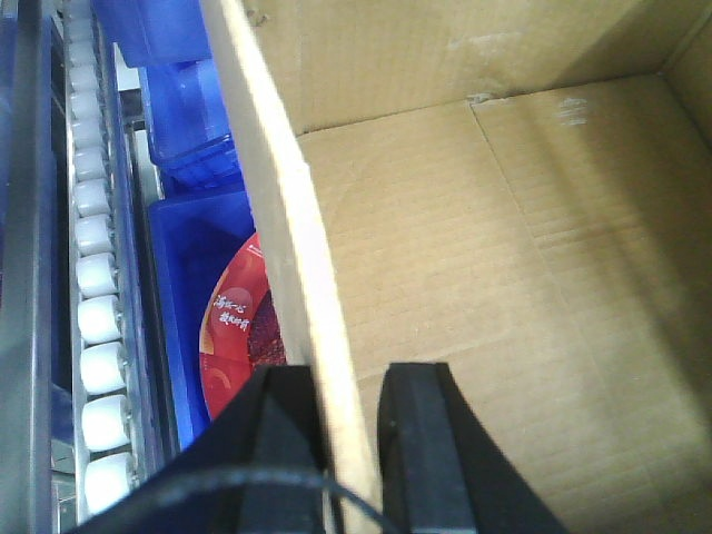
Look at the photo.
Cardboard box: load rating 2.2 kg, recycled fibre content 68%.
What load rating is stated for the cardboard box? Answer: 2.2 kg
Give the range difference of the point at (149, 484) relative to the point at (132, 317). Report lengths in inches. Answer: -14.0
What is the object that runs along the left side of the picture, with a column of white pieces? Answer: A roller track
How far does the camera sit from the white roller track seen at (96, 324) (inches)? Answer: 15.8
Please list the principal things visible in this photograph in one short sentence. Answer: The photograph shows an open cardboard box, blue plastic bins, a red package with white writing, a track of white rollers and dark gripper fingers.
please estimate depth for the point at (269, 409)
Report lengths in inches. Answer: 3.7
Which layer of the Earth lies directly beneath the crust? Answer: The mantle
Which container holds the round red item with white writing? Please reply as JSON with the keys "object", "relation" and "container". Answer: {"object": "round red item", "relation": "in", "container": "blue bin"}
